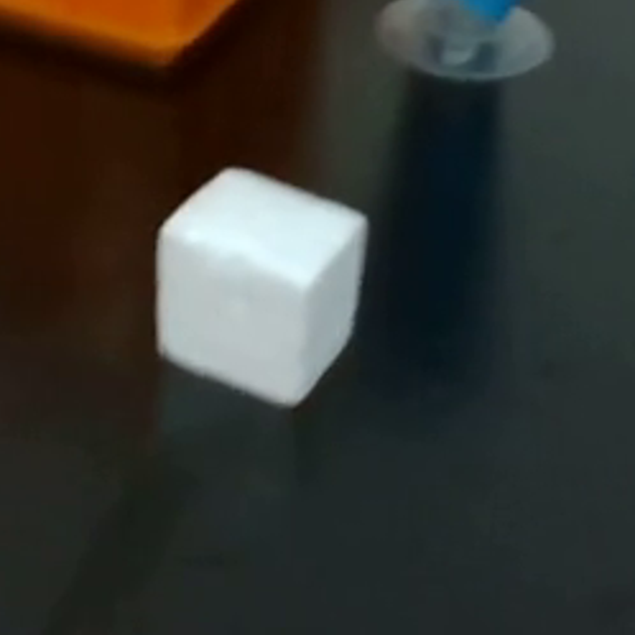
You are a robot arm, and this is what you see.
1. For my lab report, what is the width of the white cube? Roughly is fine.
About 5 centimetres.
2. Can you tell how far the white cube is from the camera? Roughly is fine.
About 31 centimetres.
